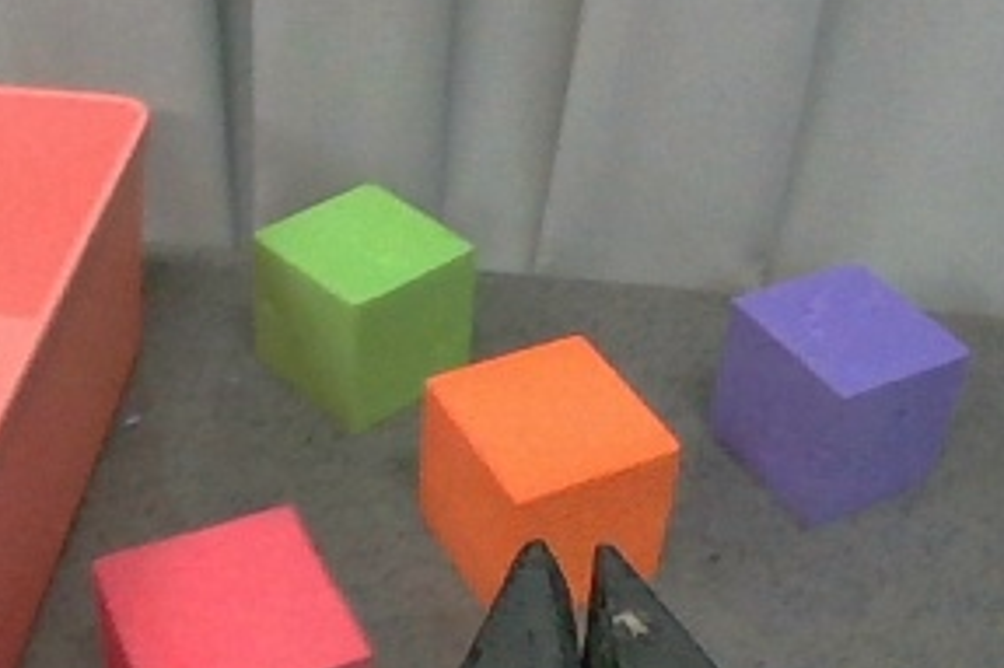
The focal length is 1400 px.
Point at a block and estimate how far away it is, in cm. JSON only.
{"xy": [365, 285], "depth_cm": 50.2}
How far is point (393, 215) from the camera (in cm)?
54.0
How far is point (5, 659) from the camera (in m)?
0.40
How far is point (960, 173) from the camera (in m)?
0.57
